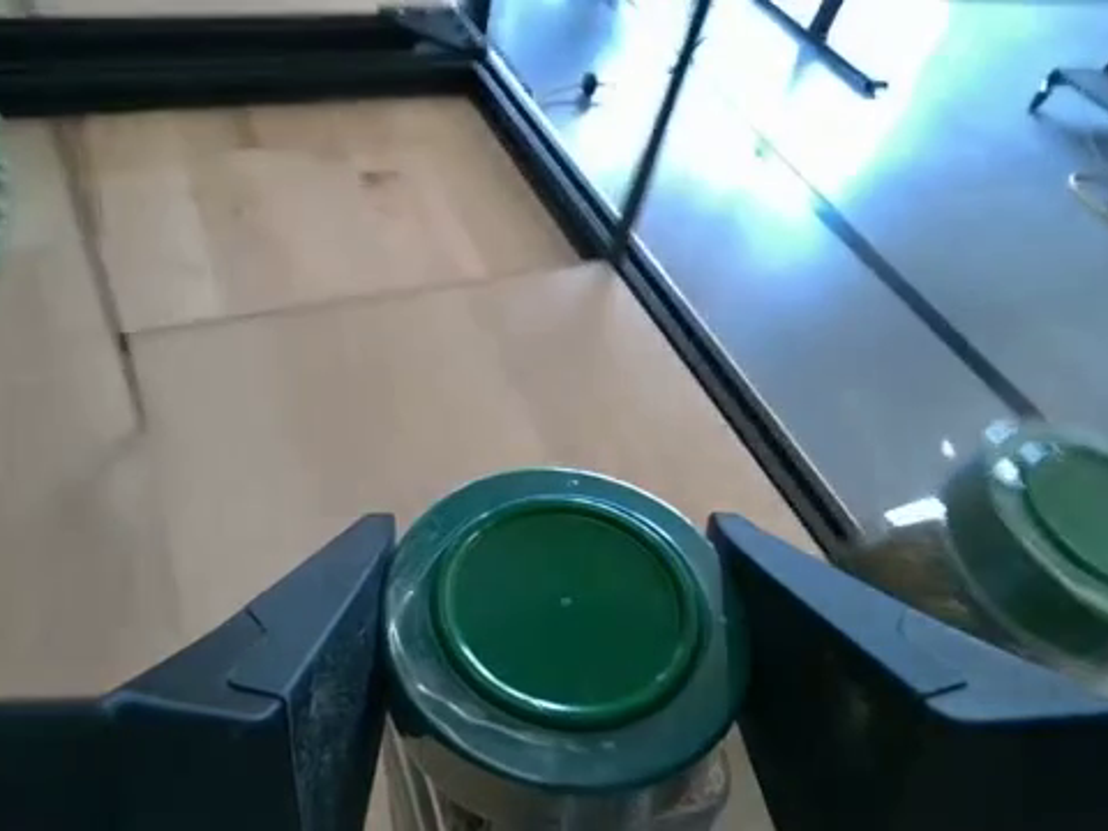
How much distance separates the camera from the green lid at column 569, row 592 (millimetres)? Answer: The green lid at column 569, row 592 sits about 86 mm away.
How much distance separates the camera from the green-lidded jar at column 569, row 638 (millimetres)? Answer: The green-lidded jar at column 569, row 638 sits about 83 mm away.
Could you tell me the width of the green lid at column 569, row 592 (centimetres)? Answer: Probably around 2.9 cm.
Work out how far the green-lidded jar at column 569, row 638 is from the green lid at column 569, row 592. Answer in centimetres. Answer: approx 0.6 cm
